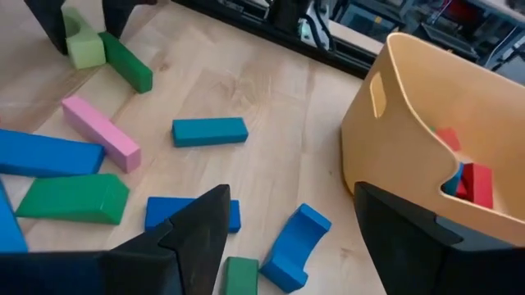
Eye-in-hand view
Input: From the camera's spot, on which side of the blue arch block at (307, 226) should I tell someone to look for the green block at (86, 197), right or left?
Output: Left
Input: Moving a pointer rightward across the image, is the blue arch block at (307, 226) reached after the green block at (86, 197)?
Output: Yes
